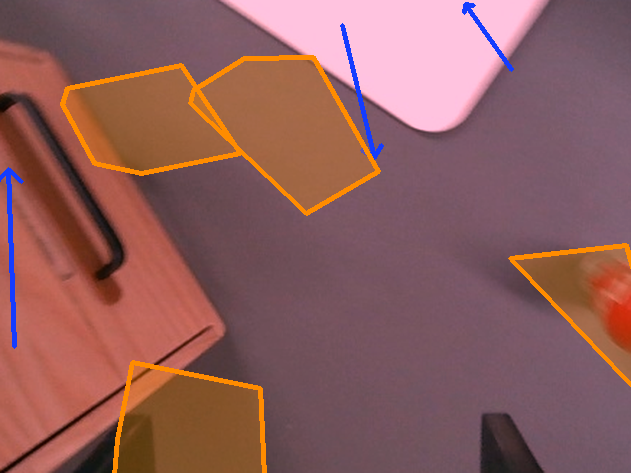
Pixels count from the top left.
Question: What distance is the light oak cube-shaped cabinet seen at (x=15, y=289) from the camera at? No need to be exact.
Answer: 0.39 m.

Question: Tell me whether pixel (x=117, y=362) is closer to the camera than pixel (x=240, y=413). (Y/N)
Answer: Y.

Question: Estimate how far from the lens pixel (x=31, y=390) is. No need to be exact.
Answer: 0.36 m.

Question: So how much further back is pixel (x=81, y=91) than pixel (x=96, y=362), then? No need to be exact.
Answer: 0.16 m.

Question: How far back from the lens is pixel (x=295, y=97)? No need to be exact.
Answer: 0.52 m.

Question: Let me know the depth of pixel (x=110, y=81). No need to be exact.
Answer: 0.57 m.

